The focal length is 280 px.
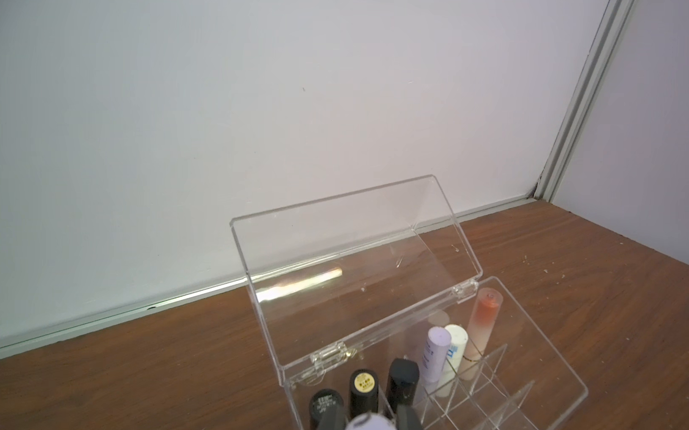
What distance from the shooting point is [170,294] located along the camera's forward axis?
365mm

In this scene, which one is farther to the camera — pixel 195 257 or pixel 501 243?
pixel 501 243

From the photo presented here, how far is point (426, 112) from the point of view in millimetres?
418

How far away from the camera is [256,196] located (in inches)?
14.41

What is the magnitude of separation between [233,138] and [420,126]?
25.2 centimetres

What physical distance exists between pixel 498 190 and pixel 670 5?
334 mm

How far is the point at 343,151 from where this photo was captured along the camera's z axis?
1.276ft

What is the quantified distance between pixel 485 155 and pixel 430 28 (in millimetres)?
228

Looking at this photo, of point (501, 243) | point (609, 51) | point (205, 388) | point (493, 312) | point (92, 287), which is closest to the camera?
point (493, 312)

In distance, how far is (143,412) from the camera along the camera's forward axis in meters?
0.240

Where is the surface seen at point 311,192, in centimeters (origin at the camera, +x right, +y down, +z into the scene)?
(-4.3, -2.5, 39.4)

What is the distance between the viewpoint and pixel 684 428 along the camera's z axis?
0.657ft

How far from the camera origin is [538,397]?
227 millimetres

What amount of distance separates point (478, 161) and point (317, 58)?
1.064 feet

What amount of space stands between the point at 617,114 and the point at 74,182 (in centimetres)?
77.7

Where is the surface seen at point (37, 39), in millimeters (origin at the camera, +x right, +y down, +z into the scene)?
(-227, -120, 251)

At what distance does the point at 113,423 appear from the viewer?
0.233m

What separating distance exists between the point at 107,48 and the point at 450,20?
35.6cm

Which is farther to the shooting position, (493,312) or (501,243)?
(501,243)

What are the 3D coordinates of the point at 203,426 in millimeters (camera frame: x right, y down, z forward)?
(-115, 163, 227)

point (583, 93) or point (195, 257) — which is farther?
point (583, 93)

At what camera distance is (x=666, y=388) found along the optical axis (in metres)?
0.231

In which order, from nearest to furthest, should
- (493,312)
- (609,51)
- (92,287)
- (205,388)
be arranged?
1. (493,312)
2. (205,388)
3. (92,287)
4. (609,51)
